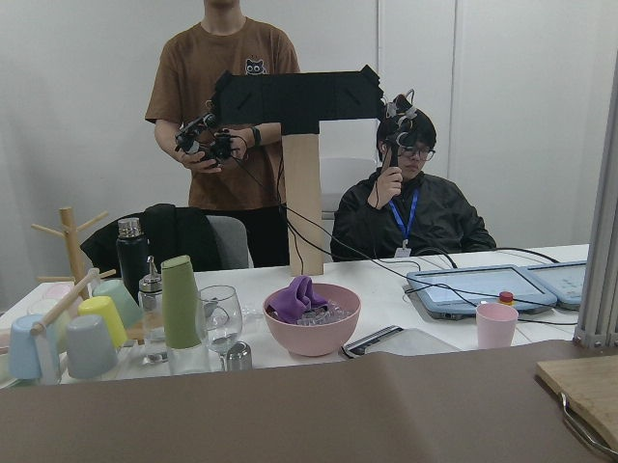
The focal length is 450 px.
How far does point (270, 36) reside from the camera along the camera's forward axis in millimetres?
1560

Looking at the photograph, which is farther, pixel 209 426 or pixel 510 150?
pixel 510 150

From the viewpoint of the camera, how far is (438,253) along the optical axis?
1445 millimetres

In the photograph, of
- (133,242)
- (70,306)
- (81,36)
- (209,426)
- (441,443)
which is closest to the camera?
(441,443)

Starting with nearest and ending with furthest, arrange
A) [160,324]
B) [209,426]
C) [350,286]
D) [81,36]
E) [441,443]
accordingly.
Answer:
[441,443] → [209,426] → [160,324] → [350,286] → [81,36]

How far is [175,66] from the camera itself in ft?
4.99

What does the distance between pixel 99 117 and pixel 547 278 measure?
2182 mm

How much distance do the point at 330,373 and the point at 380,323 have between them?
1.210 ft

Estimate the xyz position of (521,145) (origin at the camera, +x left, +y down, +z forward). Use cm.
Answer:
(-124.6, -52.2, 263.5)

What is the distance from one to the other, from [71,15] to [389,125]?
183.2 cm

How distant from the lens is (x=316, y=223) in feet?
4.05

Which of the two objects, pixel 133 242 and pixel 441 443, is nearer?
pixel 441 443

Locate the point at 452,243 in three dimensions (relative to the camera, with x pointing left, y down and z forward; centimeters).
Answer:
(-49.0, 3.3, 154.3)

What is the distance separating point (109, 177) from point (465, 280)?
6.532 feet

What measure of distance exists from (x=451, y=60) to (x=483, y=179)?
712mm

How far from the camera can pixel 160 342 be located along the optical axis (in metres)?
0.87

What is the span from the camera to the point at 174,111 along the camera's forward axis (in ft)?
5.09

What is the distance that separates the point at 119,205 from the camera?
8.073 feet

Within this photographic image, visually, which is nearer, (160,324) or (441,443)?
(441,443)

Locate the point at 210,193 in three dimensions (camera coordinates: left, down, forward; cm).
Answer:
(35.1, -14.3, 158.3)

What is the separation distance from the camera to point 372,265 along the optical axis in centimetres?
134.1

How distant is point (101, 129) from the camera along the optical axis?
233.6 cm

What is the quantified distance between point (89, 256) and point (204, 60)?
74.5cm
